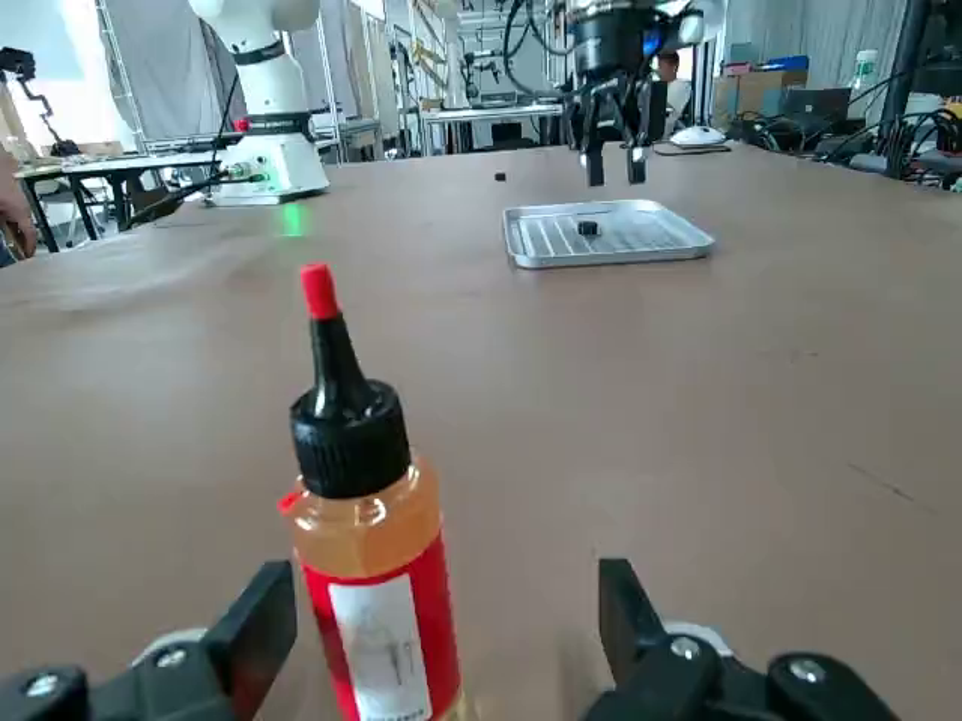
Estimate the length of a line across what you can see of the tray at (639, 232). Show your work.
Real size: about 20.1 cm
Opposite edges: (506, 238), (696, 227)
Size in pixels = sqrt((696 - 506)^2 + (238 - 227)^2) = 190 px
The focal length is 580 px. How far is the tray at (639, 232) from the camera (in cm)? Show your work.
Depth = focal length * real size / size in pixels = 580 * 20.1 / 190 = 61.4 cm
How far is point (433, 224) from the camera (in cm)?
78.5
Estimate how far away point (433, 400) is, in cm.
33.2
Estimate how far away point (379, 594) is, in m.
0.12
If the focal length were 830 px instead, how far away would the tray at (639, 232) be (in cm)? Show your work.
Depth = focal length * real size / size in pixels = 830 * 20.1 / 190 = 87.8 cm
